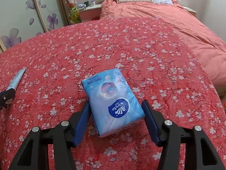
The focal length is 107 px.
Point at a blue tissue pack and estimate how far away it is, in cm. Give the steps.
Pixel: (112, 99)
Edges: (90, 109), (132, 93)
Apparent size = √((132 - 90)² + (109 - 93)²) = 45 px
Physical size ≈ 4.7 cm
Distance from the camera = focal length × physical size / apparent size = 107 × 4.7 / 45 = 11.2 cm
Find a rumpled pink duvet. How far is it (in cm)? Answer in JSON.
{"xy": [195, 31], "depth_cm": 79.4}
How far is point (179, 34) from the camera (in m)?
0.742
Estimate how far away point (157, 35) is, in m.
0.241
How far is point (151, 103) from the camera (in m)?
0.130
